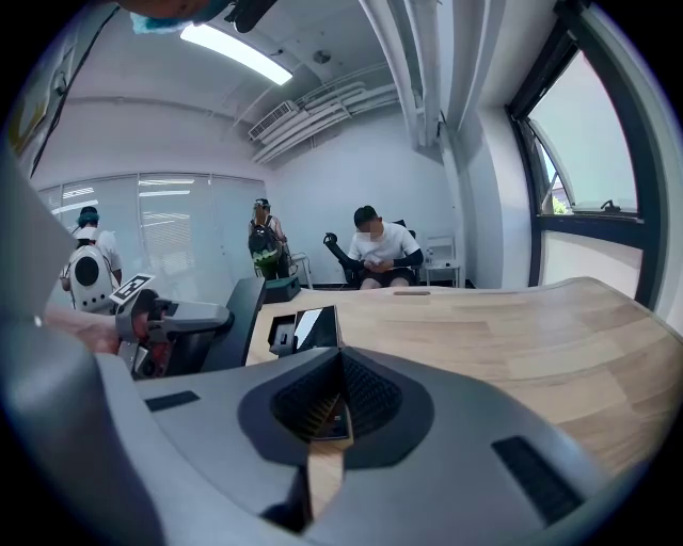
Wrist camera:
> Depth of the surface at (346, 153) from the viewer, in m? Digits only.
2.17
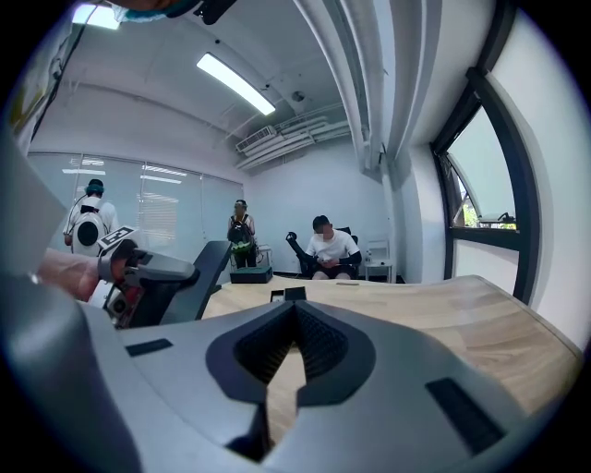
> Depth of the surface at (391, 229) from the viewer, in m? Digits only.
1.70
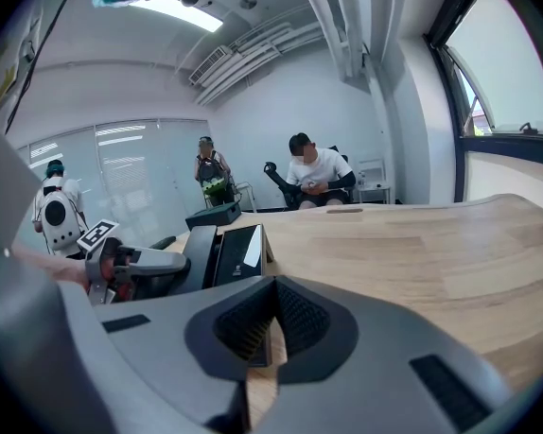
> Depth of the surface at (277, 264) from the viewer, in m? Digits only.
0.28
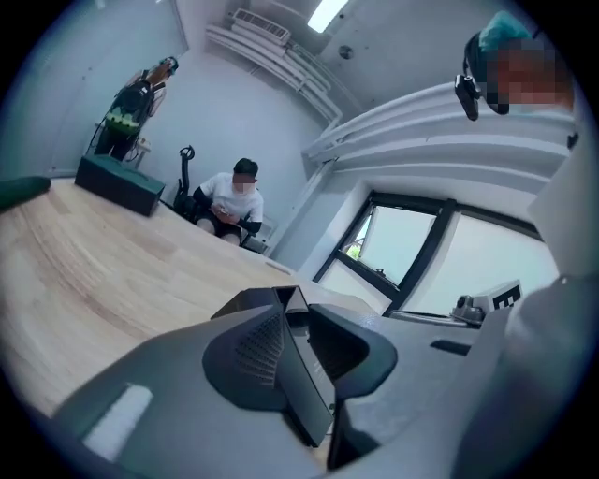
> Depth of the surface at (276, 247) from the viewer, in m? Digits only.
2.43
